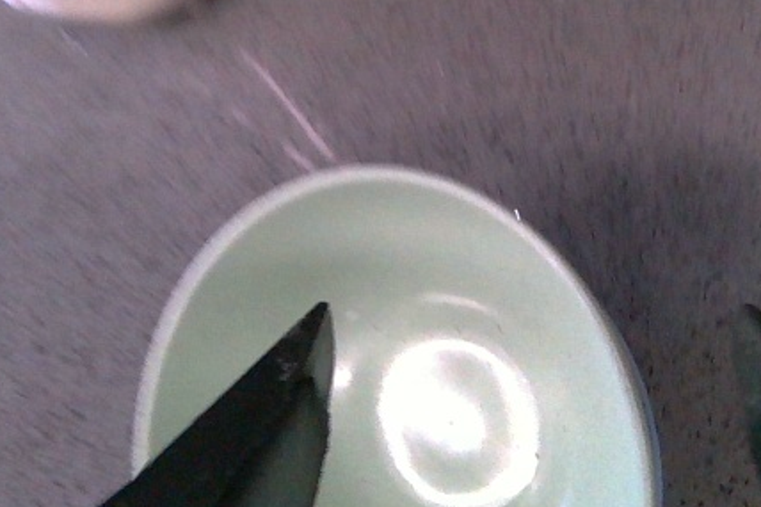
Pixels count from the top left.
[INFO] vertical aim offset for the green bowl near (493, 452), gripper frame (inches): 4 down
